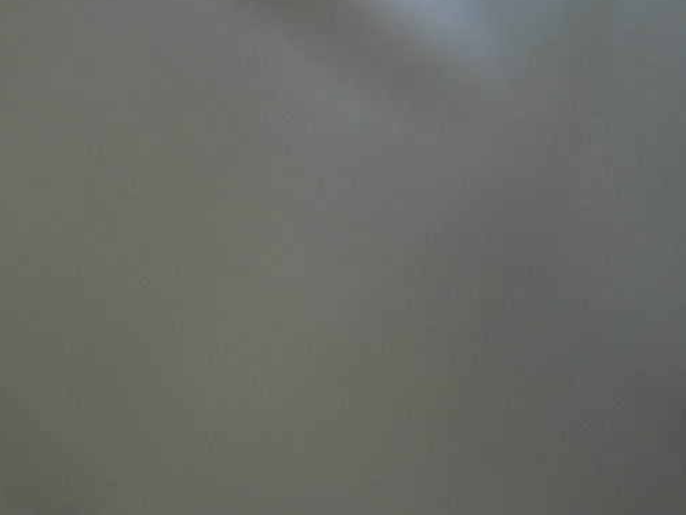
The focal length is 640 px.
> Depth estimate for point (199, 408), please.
32.6 centimetres
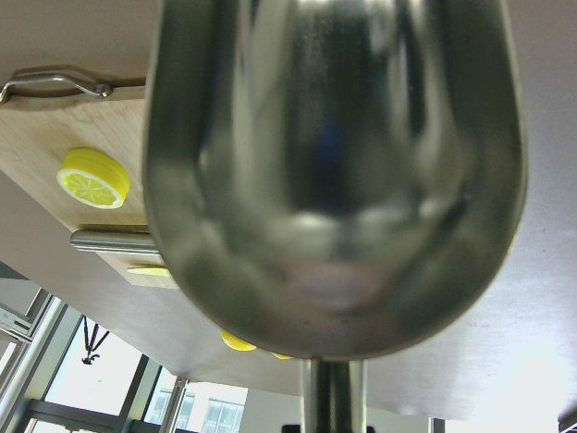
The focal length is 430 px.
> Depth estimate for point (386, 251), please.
12.1 centimetres
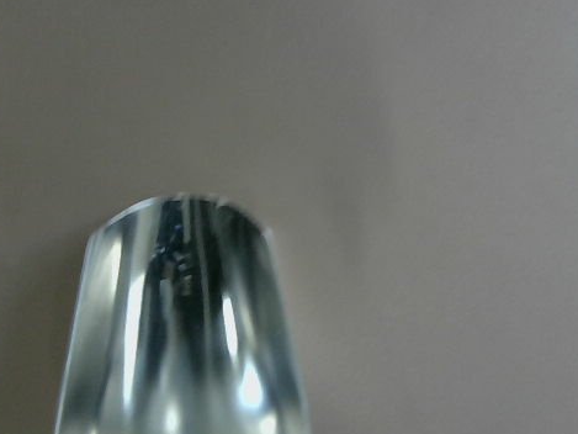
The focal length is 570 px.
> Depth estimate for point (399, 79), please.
24.2 centimetres
